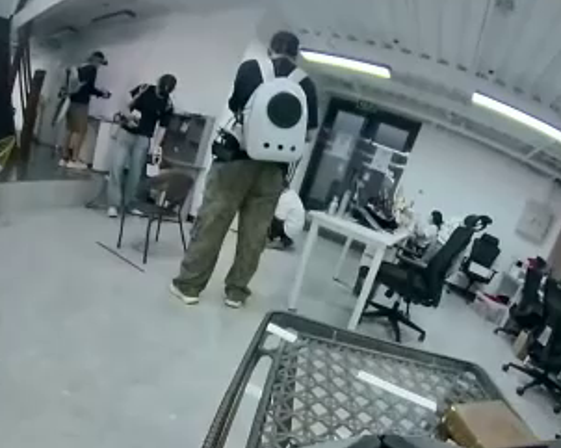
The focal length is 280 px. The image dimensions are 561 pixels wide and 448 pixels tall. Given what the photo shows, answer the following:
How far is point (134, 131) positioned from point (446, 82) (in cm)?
344.7

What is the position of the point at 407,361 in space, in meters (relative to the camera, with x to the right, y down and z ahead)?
(0.287, 0.319, 0.551)

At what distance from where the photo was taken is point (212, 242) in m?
1.758

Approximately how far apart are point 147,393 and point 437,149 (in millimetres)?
4547

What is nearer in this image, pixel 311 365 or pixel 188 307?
pixel 311 365

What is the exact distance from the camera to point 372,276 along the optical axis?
1688 mm

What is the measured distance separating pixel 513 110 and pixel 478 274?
2.443 m

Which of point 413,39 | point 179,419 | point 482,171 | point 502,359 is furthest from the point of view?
point 482,171

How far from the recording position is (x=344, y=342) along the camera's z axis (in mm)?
589

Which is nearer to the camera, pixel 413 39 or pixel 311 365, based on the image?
pixel 311 365

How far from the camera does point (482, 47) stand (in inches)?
84.91

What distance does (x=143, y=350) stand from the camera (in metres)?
1.288

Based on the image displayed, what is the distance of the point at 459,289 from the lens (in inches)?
152.52

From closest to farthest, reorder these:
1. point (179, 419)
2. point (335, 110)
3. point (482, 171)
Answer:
point (179, 419), point (482, 171), point (335, 110)

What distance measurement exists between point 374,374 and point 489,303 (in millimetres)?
3614

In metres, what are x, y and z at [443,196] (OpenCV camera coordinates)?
(2.450, -0.539, 3.910)

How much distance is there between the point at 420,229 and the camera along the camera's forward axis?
12.070 ft

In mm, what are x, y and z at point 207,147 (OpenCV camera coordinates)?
(-873, -900, 3505)

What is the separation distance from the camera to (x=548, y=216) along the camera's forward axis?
10.178 ft

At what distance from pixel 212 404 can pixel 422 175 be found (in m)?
4.194

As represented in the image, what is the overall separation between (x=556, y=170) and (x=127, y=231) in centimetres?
555.1

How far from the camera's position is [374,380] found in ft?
1.532

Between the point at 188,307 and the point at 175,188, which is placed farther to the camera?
the point at 175,188
